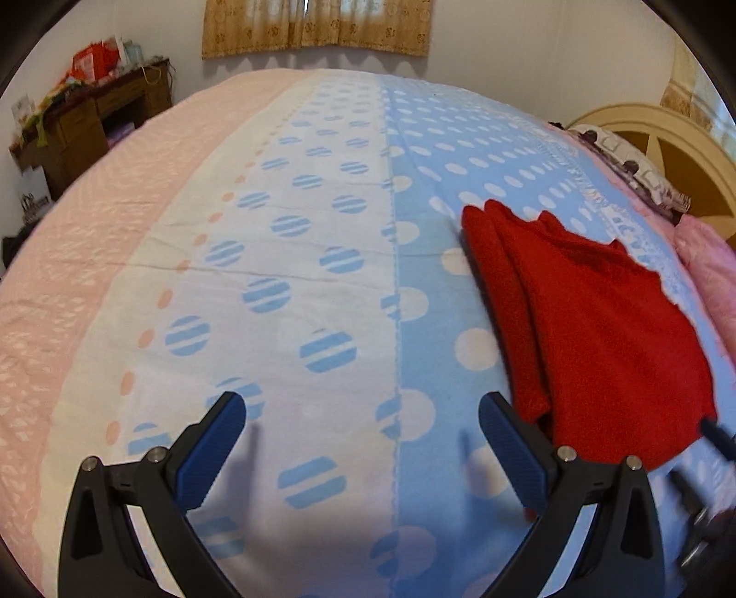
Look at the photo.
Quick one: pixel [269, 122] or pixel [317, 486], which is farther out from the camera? Pixel [269, 122].
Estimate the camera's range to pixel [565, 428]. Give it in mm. 109 millimeters.
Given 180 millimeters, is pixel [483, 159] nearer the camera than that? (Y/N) N.
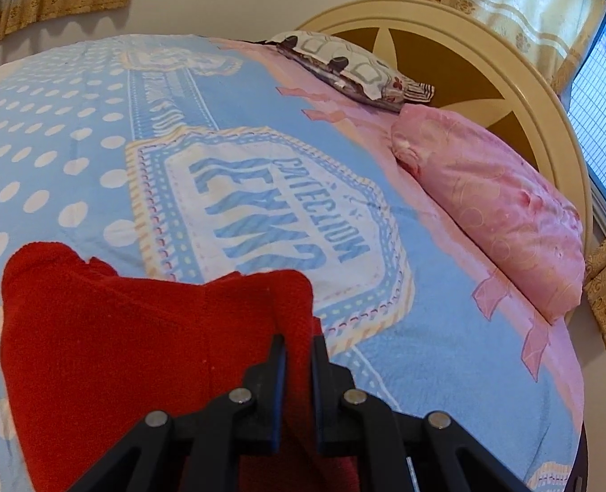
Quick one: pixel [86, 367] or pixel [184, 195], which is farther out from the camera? Pixel [184, 195].
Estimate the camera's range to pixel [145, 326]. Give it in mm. 130 millimeters.
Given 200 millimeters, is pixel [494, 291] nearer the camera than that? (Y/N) N.
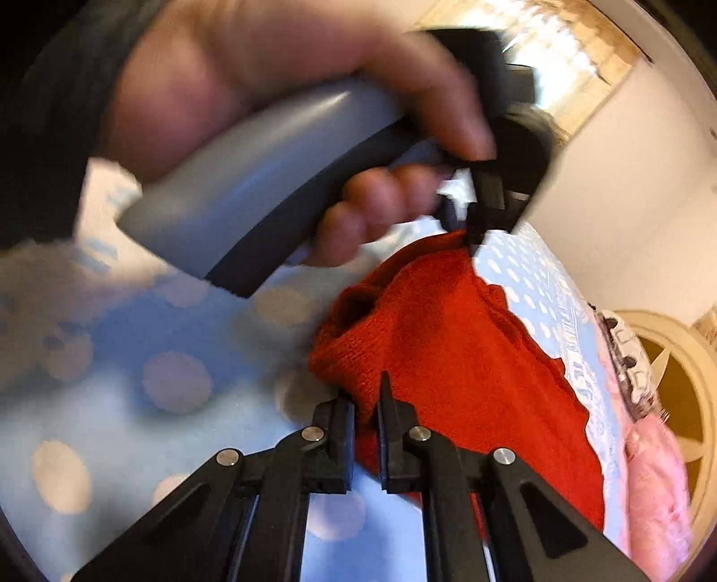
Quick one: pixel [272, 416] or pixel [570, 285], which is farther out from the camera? Pixel [570, 285].
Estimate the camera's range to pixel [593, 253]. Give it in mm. 1562 millimeters.
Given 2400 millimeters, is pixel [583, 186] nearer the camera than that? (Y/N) Y.
